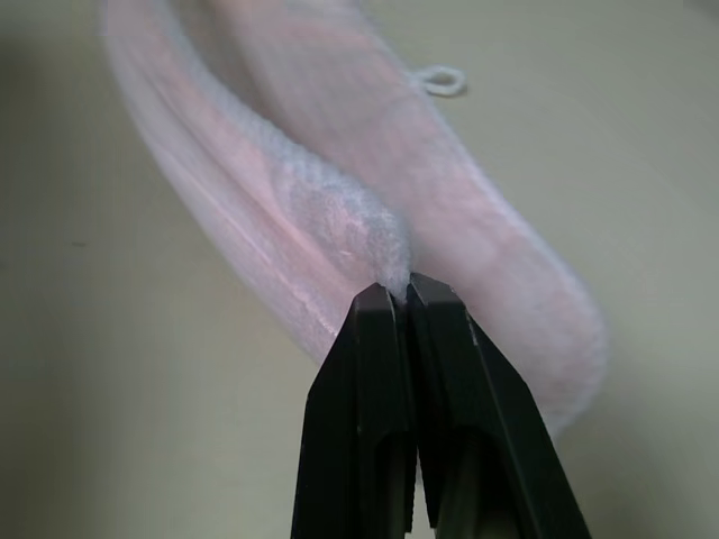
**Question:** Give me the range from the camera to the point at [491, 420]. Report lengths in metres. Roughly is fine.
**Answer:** 0.06 m

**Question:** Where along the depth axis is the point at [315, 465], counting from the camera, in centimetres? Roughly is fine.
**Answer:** 6 cm

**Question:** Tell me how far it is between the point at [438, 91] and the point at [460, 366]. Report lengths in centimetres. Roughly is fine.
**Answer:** 26 cm

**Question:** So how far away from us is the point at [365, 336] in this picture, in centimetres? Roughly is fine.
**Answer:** 7 cm

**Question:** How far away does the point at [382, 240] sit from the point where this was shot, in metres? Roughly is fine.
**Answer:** 0.09 m

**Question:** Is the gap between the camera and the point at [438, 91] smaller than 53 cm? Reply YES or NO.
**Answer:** YES

